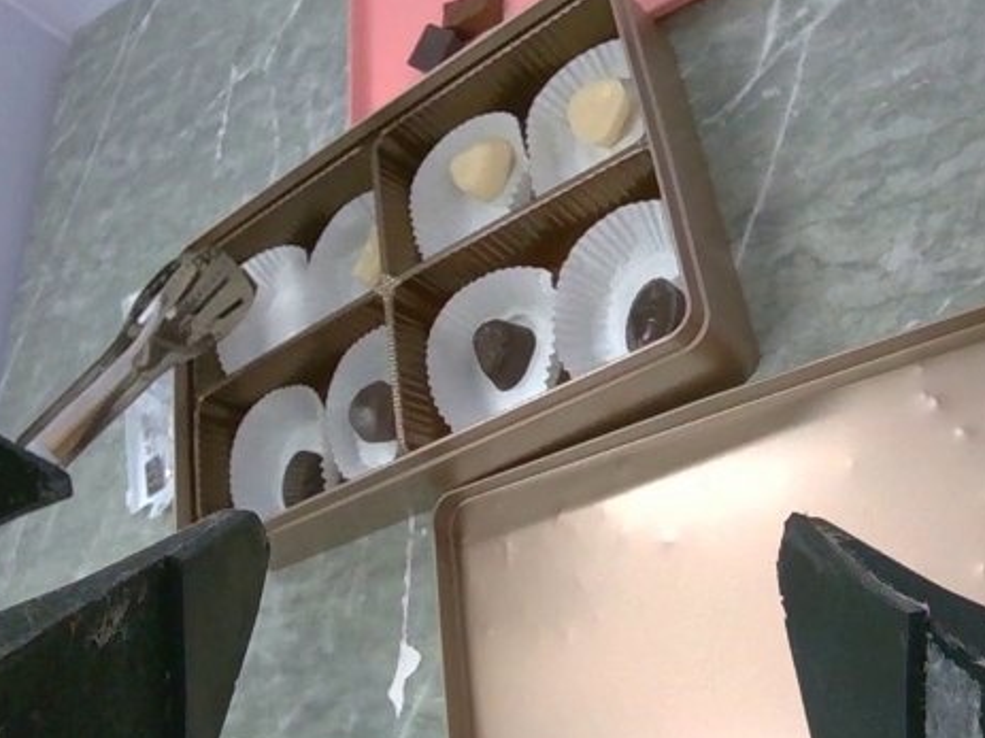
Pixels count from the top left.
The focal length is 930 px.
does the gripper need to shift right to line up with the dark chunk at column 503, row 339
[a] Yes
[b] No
[b]
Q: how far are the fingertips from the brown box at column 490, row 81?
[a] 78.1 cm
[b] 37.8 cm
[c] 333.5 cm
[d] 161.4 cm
[b]
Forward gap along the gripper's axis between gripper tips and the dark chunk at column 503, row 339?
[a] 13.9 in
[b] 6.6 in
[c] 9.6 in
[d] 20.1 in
[c]
